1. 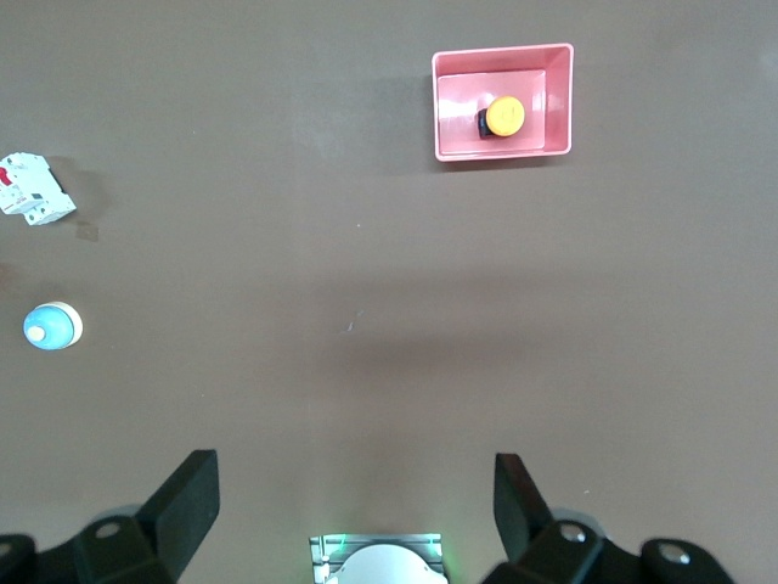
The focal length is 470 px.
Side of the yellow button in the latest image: right.
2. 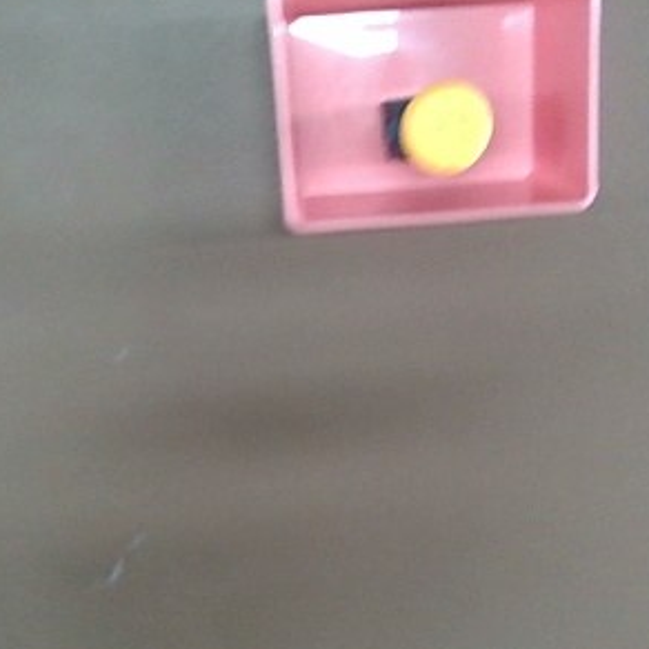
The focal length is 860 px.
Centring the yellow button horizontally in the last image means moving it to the left.
